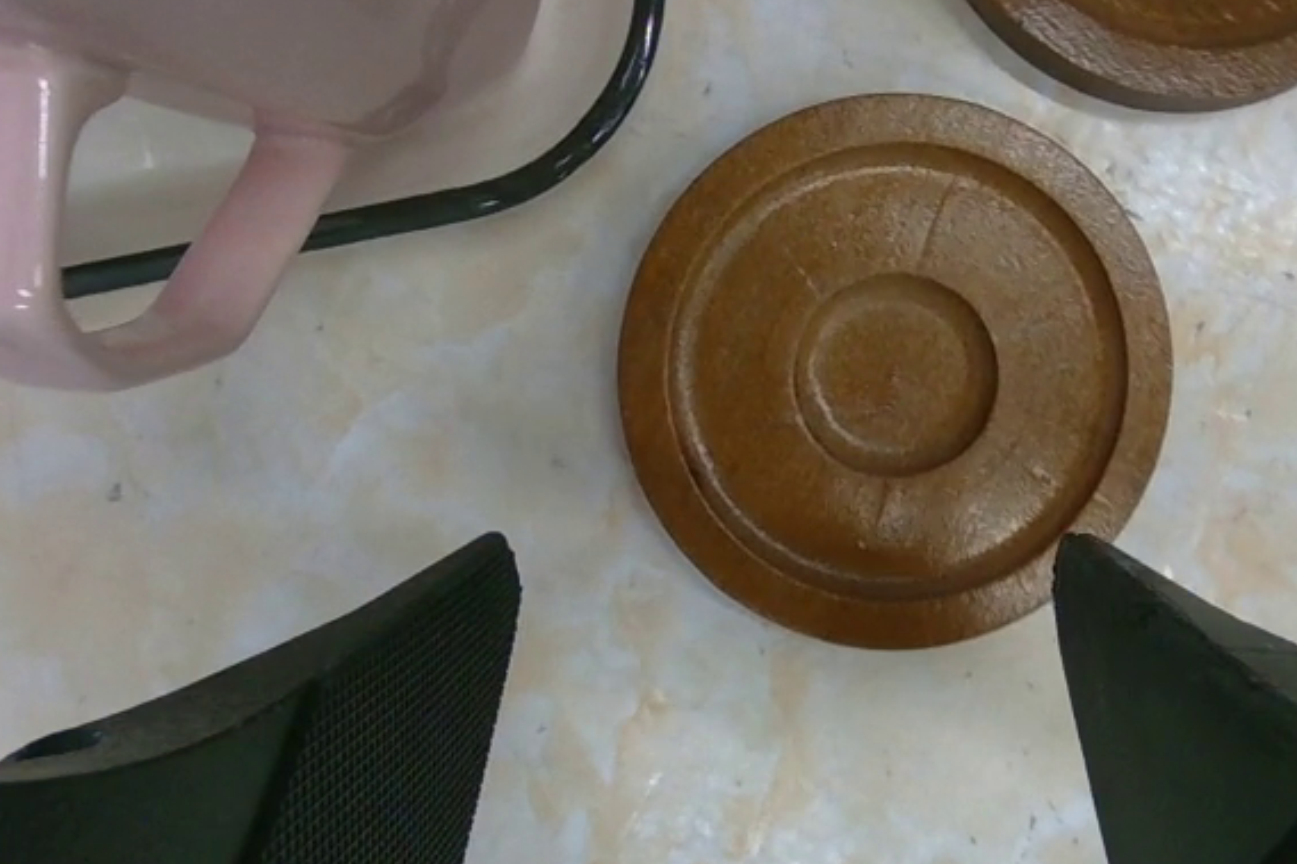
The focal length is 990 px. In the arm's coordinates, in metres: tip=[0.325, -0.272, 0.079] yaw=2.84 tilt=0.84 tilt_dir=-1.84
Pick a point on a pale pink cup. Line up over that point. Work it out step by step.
Pale pink cup: at (302, 10)
Spot straight below the gripper: (792, 521)
Offset right in the picture ≈ -0.056 m
Offset up in the picture ≈ 0.069 m
Picture right, in the arm's axes = (cos(yaw), sin(yaw)) = (cos(2.84), sin(2.84)) = (-0.955, 0.297)
Picture up, in the arm's axes = (-sin(yaw), cos(yaw)) = (-0.297, -0.955)
Move = offset right × picture right + offset up × picture up = -0.056 × (-0.955, 0.297) + 0.069 × (-0.297, -0.955) = (0.033, -0.083) m
Target = tip + move = (0.325, -0.272) + (0.033, -0.083) = (0.358, -0.355) m
Length of the move = √(0.033² + (-0.083)²) = 0.089 m
Already lined up (within 0.02 m)? 0.089 ≥ 0.02, so no
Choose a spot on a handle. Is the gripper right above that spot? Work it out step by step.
Handle: at (12, 96)
Spot straight below the gripper: (792, 521)
Offset right in the picture ≈ -0.077 m
Offset up in the picture ≈ 0.055 m
Picture right, in the arm's axes = (cos(yaw), sin(yaw)) = (cos(2.84), sin(2.84)) = (-0.955, 0.297)
Picture up, in the arm's axes = (-sin(yaw), cos(yaw)) = (-0.297, -0.955)
Move = offset right × picture right + offset up × picture up = -0.077 × (-0.955, 0.297) + 0.055 × (-0.297, -0.955) = (0.057, -0.075) m
Target = tip + move = (0.325, -0.272) + (0.057, -0.075) = (0.382, -0.347) m
Length of the move = √(0.057² + (-0.075)²) = 0.094 m
Lined up (within 0.02 m)? 0.094 ≥ 0.02, so no
